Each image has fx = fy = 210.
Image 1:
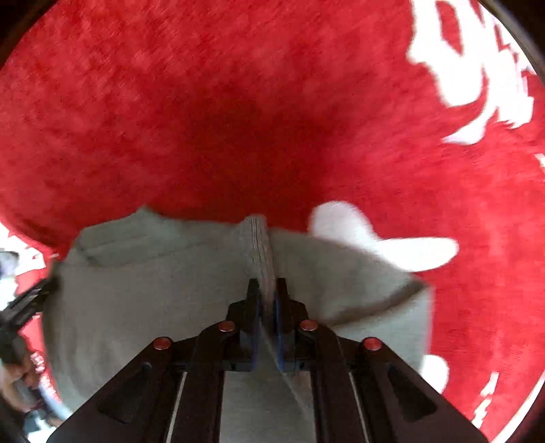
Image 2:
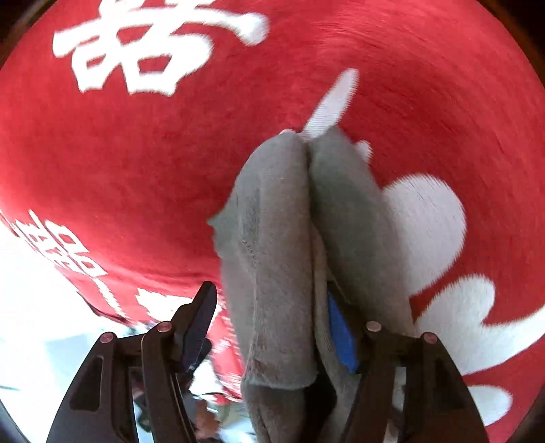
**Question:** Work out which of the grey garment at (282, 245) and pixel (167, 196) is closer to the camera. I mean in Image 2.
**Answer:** grey garment at (282, 245)

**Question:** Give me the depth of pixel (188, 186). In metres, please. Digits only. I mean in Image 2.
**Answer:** 0.248

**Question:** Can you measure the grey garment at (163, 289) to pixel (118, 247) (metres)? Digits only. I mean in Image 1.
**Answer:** 0.073

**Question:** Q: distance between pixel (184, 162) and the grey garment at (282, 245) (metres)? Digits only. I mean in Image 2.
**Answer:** 0.177

